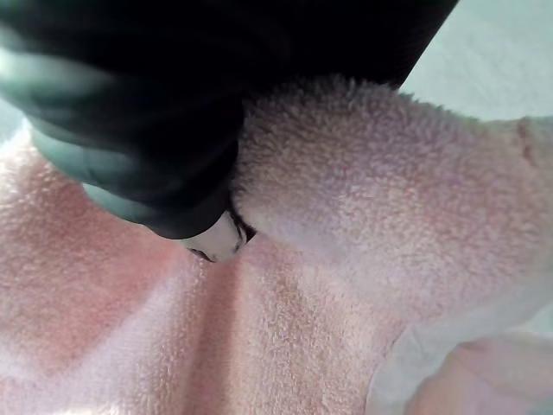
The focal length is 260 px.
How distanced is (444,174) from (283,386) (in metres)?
0.106

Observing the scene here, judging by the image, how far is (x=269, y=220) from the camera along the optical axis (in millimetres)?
94

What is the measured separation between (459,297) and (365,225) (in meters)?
0.051

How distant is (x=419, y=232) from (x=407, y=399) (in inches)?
3.92

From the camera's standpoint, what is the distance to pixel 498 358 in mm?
172

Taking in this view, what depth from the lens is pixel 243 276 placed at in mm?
114

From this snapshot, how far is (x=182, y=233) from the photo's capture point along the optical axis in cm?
7.9

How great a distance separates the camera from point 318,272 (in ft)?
0.381

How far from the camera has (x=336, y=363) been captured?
4.77 inches

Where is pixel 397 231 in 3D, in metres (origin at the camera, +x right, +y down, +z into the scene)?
(0.047, 0.006, 0.096)

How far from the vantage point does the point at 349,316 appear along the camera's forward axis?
0.121 m

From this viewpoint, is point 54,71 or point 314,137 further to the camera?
point 314,137

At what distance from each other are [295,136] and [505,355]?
210 mm

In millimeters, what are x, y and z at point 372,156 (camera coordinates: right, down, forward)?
(35, -20, 89)

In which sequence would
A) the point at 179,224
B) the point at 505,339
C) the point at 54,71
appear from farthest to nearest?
the point at 505,339 > the point at 179,224 > the point at 54,71

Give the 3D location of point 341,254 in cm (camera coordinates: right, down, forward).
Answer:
(2.9, 1.6, 10.6)

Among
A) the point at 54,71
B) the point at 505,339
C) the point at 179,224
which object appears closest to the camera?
the point at 54,71

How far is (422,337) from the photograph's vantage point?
0.128 meters

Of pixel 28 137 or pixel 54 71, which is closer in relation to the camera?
pixel 54 71

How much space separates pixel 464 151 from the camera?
0.086 meters

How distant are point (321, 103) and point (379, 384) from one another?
0.434 ft

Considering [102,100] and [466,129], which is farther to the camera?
[466,129]
